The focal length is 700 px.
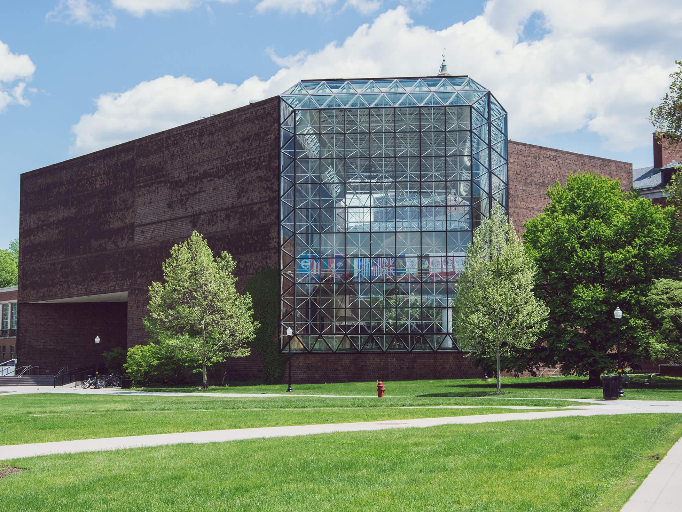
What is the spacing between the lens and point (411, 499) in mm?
8061

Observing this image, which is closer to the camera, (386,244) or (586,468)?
(586,468)

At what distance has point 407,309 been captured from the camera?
143 feet

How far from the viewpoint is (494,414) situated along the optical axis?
1984 centimetres

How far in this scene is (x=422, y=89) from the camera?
46252 mm

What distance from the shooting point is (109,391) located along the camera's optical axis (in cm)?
4543

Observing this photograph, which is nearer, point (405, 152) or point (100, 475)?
point (100, 475)

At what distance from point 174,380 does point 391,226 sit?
18306 millimetres

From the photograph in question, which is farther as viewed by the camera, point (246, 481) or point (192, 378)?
point (192, 378)

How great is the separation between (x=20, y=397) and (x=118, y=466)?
30.4m

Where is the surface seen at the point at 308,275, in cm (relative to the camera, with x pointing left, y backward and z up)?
(207, -4475, -124)

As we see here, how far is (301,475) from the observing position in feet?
31.6

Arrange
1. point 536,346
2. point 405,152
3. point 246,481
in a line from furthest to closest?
point 405,152, point 536,346, point 246,481

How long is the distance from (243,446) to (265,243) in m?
34.0

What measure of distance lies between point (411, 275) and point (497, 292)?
11471 mm

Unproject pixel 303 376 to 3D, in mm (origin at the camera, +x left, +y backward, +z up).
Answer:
(2369, -44281, -7650)

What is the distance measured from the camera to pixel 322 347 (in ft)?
145

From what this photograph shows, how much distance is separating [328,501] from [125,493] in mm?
2633

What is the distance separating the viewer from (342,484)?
29.4 ft

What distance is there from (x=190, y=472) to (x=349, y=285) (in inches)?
1347

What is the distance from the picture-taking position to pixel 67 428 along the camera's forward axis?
18.0 metres

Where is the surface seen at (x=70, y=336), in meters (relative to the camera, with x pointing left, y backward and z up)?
(24.80, -64.30, -7.37)

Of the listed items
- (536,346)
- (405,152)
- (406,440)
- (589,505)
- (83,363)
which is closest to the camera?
(589,505)
